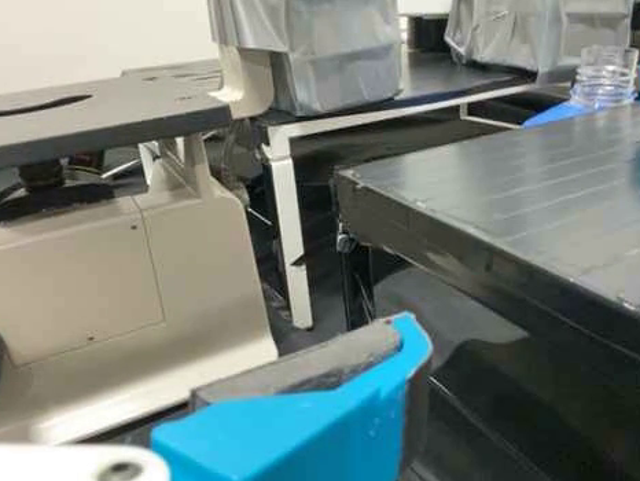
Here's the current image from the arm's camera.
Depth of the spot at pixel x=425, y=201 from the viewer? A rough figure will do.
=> 23 centimeters
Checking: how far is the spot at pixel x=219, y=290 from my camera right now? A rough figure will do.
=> 39 centimeters
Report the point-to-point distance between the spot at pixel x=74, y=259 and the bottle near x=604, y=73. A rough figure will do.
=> 32 centimeters
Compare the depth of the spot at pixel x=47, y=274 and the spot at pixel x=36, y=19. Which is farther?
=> the spot at pixel x=36, y=19
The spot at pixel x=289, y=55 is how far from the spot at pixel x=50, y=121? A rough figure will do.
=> 14 centimeters
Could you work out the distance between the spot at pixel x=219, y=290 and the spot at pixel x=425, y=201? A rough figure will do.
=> 20 centimeters
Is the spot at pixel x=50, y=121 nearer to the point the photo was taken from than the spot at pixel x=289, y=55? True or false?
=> true
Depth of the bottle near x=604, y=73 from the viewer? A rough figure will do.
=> 35 centimeters
